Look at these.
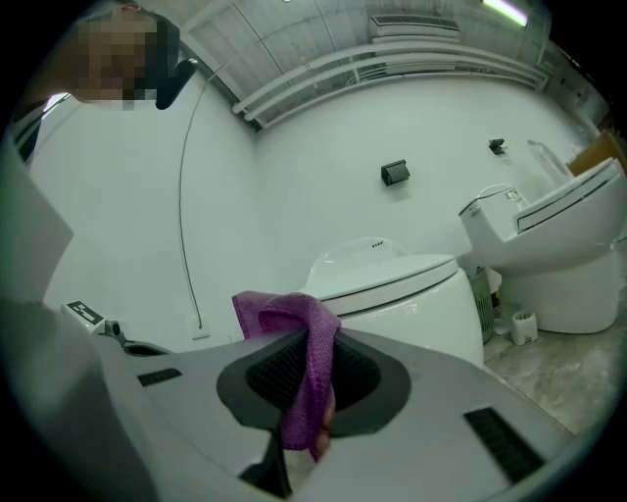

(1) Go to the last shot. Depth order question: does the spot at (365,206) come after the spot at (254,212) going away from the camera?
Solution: No
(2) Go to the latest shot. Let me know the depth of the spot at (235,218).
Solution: Roughly 99.2 cm from the viewpoint.
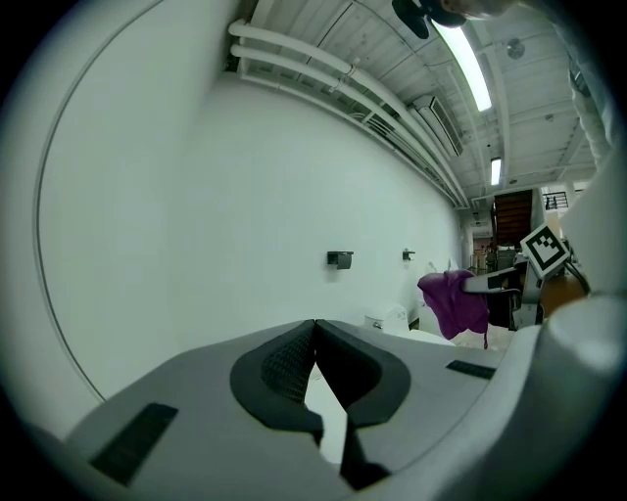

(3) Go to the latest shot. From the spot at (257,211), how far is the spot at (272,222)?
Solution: About 11.4 cm apart.
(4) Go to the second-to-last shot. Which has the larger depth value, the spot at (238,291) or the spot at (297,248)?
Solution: The spot at (297,248) is further away.
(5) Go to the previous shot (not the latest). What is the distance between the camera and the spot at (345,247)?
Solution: The camera is 65.8 cm from the spot at (345,247).
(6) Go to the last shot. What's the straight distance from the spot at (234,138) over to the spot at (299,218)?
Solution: That's roughly 74.9 cm.
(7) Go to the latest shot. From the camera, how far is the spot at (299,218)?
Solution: 104.7 cm, roughly.
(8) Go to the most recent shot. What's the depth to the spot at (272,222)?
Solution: I'd estimate 95.2 cm.
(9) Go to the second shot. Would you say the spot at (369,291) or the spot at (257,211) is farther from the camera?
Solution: The spot at (369,291) is further.
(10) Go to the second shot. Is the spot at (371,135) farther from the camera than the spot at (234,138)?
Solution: Yes
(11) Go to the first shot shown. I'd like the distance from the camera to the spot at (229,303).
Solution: Close to 72.4 cm.
